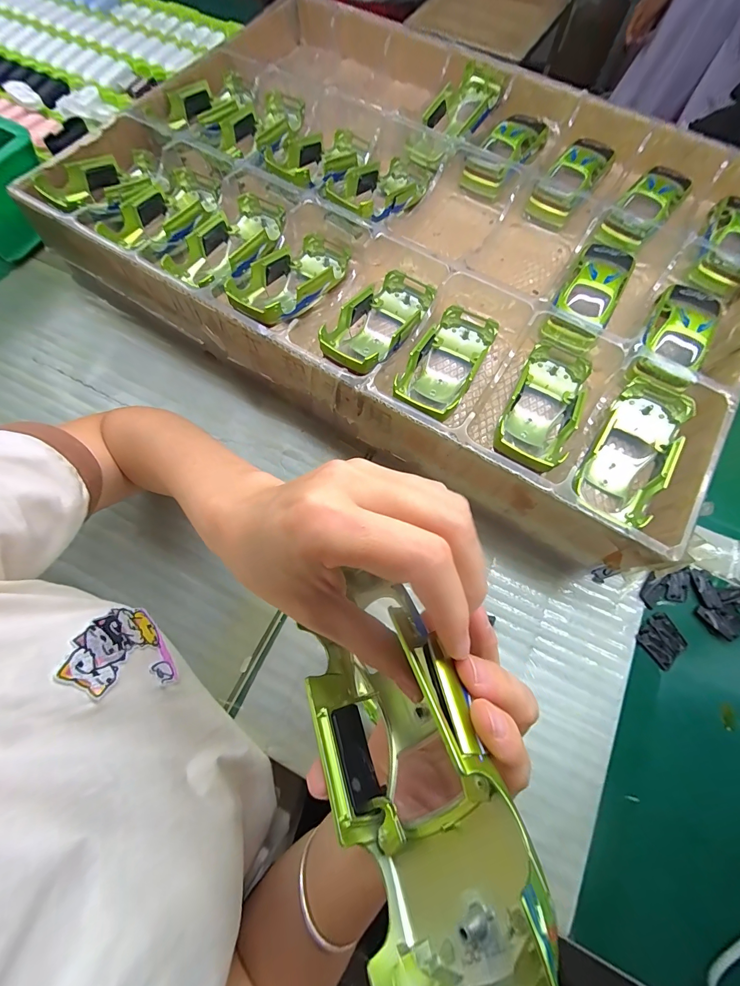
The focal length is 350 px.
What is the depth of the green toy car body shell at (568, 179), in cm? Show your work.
Edges: (599, 143), (534, 222)
Physical span ~ 11.3 cm
Span in the image = sqrt((599 - 534)**2 + (222 - 143)**2) = 102 px
Depth = focal length * physical span / span in the image = 350 * 11.3 / 102 = 38.8 cm
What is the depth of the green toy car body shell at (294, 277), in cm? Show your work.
Edges: (238, 311), (348, 248)
Physical span ~ 12.0 cm
Span in the image = sqrt((348 - 238)**2 + (311 - 248)**2) = 127 px
Depth = focal length * physical span / span in the image = 350 * 12.0 / 127 = 33.1 cm
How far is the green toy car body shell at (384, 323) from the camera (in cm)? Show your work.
Edges: (333, 362), (417, 280)
Physical span ~ 10.7 cm
Span in the image = sqrt((417 - 333)**2 + (362 - 280)**2) = 117 px
Depth = focal length * physical span / span in the image = 350 * 10.7 / 117 = 32.0 cm
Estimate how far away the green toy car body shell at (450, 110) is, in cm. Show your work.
Edges: (497, 71), (416, 162)
Physical span ~ 14.1 cm
Span in the image = sqrt((497 - 416)**2 + (162 - 71)**2) = 122 px
Depth = focal length * physical span / span in the image = 350 * 14.1 / 122 = 40.5 cm
